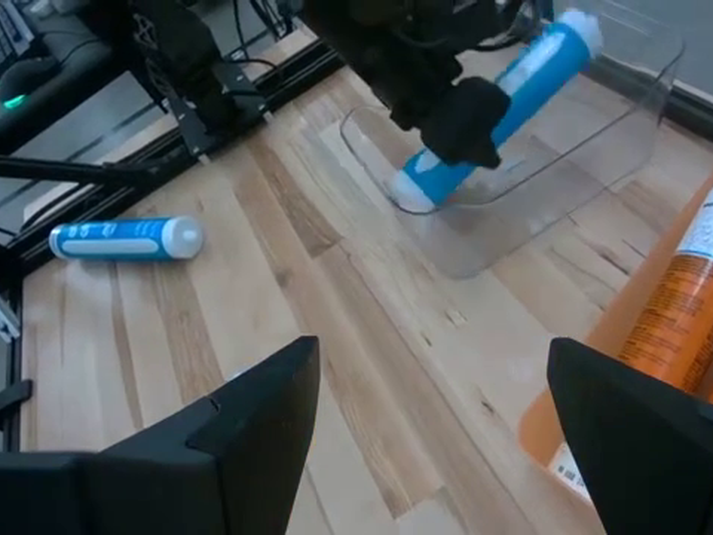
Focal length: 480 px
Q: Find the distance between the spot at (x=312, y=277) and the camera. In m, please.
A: Somewhere near 0.494 metres.
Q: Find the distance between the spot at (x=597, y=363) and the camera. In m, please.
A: Somewhere near 0.086 metres.
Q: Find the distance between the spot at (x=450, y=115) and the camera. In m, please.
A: Somewhere near 0.335 metres.
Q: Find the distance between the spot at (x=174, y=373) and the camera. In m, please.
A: Somewhere near 0.492 metres.
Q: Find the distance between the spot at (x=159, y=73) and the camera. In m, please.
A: Somewhere near 0.641 metres.
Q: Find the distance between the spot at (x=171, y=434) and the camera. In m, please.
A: Somewhere near 0.065 metres.
